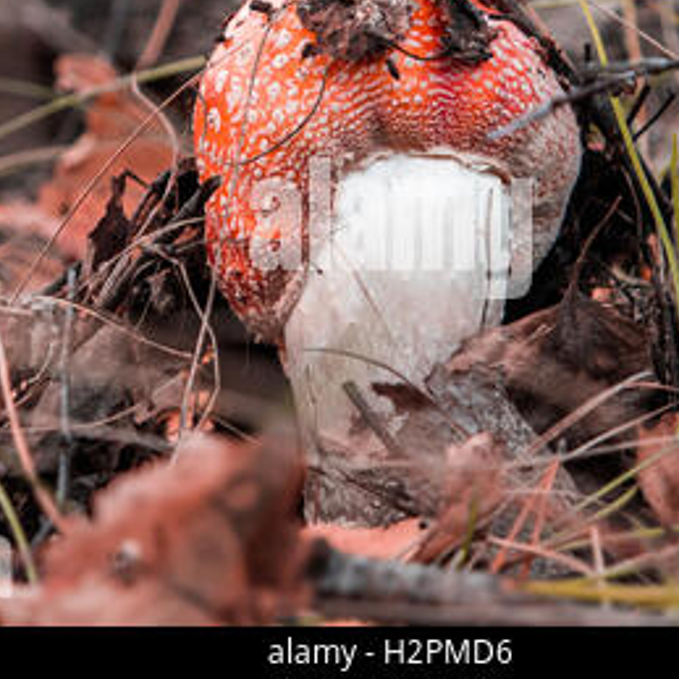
<question>How far away does the white mushroom stem sit from the point where this was shot?</question>
<answer>roughly 0.302 metres</answer>
<question>Which one is deeper in the image, the dry brown leaf at (x=179, y=546) or the fly agaric mushroom at (x=373, y=184)?</question>
<answer>the fly agaric mushroom</answer>
<question>Find the real distance, not the image one, between the dry brown leaf at (x=179, y=546) and the fly agaric mushroom at (x=373, y=184).</question>
<answer>roughly 0.097 metres</answer>
<question>Estimate the camera's range to the surface at (x=486, y=339).</question>
<answer>roughly 0.303 metres</answer>
